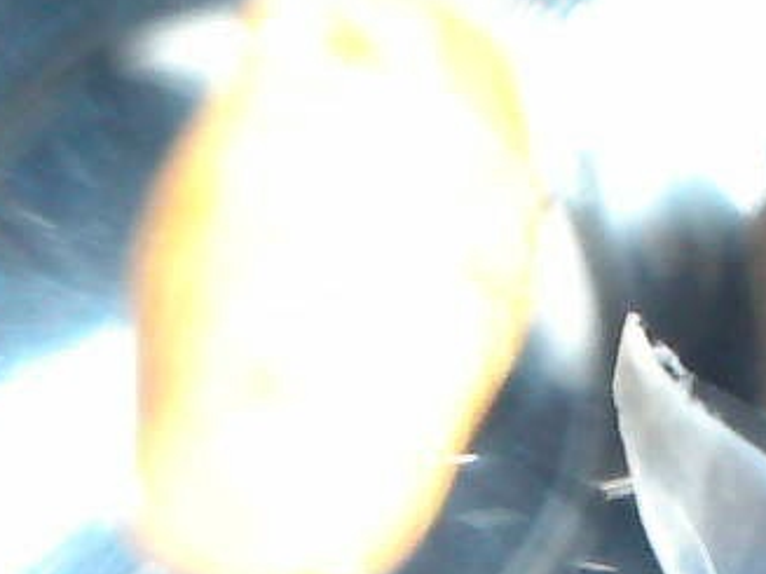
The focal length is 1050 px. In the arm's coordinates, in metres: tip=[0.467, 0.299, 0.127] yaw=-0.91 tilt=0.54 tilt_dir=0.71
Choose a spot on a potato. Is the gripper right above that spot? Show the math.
Potato: pixel (326, 287)
Where the gripper would land: (285, 368)
Offset right in the image ~ 0.006 m
Offset up in the image ~ 0.011 m
Image right, in the arm's axes = (cos(yaw), sin(yaw)) = (cos(-0.91), sin(-0.91)) = (0.614, -0.790)
Image up, in the arm's axes = (-sin(yaw), cos(yaw)) = (0.790, 0.614)
Move = offset right * image right + offset up * image up = 0.006 * (0.614, -0.790) + 0.011 * (0.790, 0.614) = (0.012, 0.002) m
Goal = tip + move = (0.467, 0.299) + (0.012, 0.002) = (0.479, 0.301) m
Distance to move = sqrt(0.012**2 + 0.002**2) = 0.012 m
Lined up (within 0.02 m)? 0.012 < 0.02, so yes
